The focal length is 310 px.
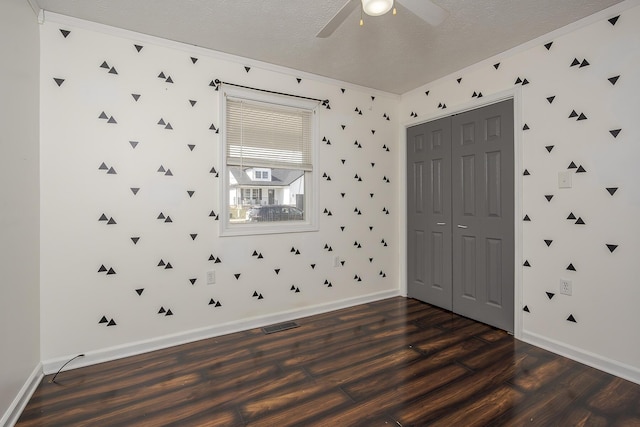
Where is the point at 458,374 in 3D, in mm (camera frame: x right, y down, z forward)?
(969, 1127, 2180)

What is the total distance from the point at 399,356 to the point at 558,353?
1.27 metres

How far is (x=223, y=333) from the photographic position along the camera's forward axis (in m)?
2.88

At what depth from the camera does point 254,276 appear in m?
3.06

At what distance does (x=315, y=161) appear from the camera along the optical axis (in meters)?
3.35

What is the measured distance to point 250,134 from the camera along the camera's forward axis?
3.06m

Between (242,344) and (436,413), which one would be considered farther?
(242,344)

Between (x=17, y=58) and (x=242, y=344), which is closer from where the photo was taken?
(x=17, y=58)

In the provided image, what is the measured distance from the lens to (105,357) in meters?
2.40

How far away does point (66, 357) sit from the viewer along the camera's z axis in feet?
7.51

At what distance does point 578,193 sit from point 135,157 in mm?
3503

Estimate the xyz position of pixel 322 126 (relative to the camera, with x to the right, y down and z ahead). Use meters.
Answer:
(0.03, -0.95, 3.40)

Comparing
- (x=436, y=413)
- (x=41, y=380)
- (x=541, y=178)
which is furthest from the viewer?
(x=541, y=178)

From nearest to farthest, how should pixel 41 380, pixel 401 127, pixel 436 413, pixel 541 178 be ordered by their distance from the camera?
1. pixel 436 413
2. pixel 41 380
3. pixel 541 178
4. pixel 401 127

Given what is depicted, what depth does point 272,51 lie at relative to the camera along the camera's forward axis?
2.81 metres

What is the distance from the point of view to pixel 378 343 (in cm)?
268

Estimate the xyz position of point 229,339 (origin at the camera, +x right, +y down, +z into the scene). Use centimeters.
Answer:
(-81, 112, 278)

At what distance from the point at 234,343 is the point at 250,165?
1636 millimetres

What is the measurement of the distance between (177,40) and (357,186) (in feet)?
7.40

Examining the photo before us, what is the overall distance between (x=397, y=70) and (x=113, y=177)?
280 cm

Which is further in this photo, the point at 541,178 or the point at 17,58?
the point at 541,178

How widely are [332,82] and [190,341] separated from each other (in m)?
2.95

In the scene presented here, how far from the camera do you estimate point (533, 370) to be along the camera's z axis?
7.30 feet
